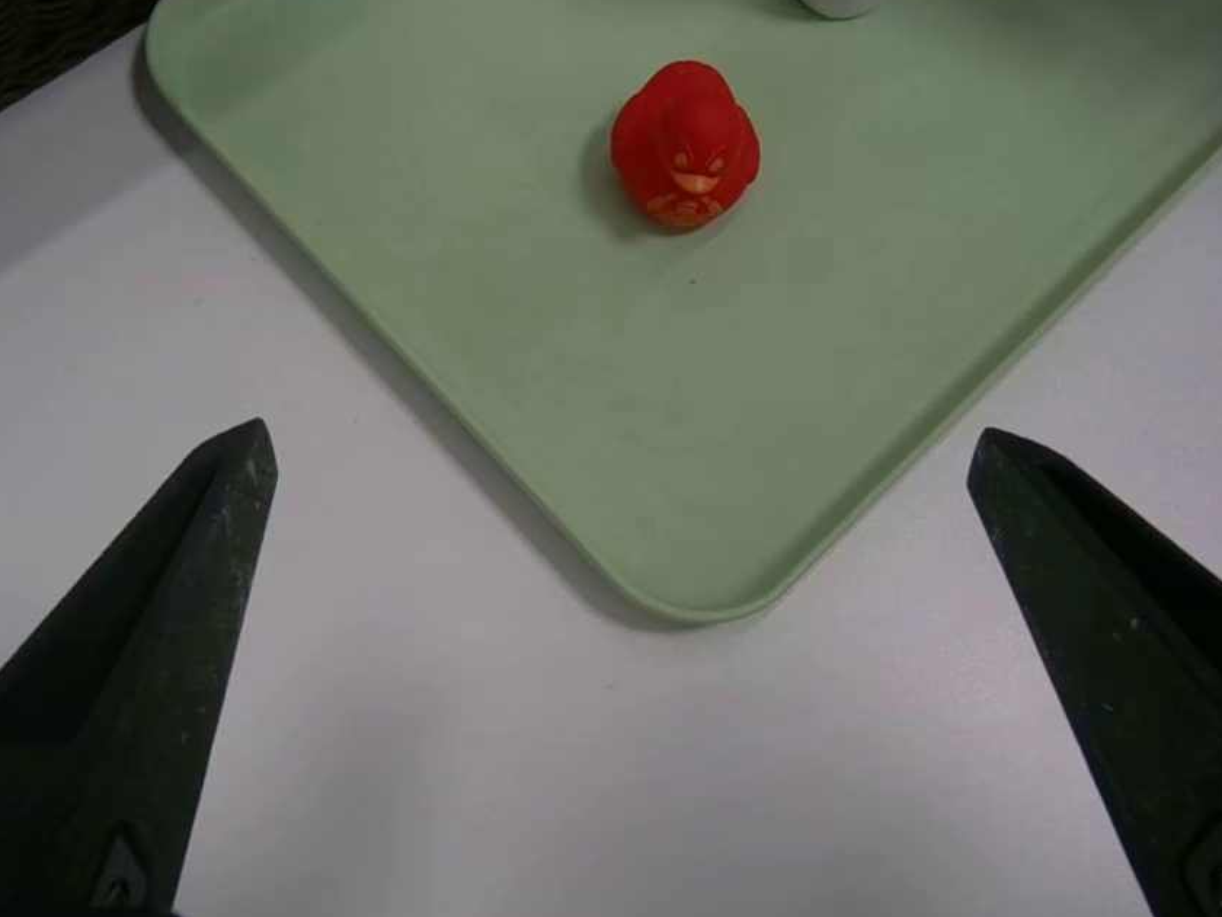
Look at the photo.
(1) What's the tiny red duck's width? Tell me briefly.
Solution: For the tiny red duck, the width is 41 mm.
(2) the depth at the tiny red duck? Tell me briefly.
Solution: The tiny red duck sits 270 mm from the camera.
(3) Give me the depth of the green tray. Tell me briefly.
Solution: The distance from the camera to the green tray is 288 mm.
